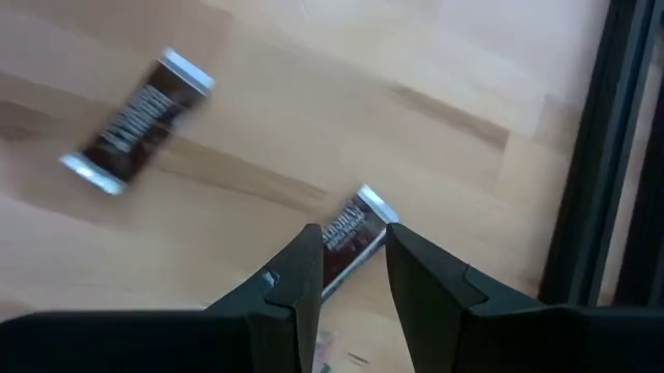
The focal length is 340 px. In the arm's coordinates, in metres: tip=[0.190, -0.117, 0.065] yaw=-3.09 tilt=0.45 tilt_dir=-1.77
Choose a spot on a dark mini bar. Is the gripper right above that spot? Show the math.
Dark mini bar: pixel (349, 240)
Going straight down, the gripper lands at: (331, 227)
Error right in the picture ≈ 0.010 m
Error up in the picture ≈ -0.008 m
Picture right, in the arm's axes = (cos(yaw), sin(yaw)) = (cos(-3.09), sin(-3.09)) = (-0.999, -0.052)
Picture up, in the arm's axes = (-sin(yaw), cos(yaw)) = (0.052, -0.999)
Move = error right * picture right + error up * picture up = 0.010 * (-0.999, -0.052) + (-0.008) * (0.052, -0.999) = (-0.010, 0.007) m
Target = tip + move = (0.190, -0.117) + (-0.010, 0.007) = (0.180, -0.110) m
Length of the move = sqrt((-0.010)^2 + 0.007^2) = 0.012 m
Lined up (within 0.02 m)? 0.012 < 0.02, so yes
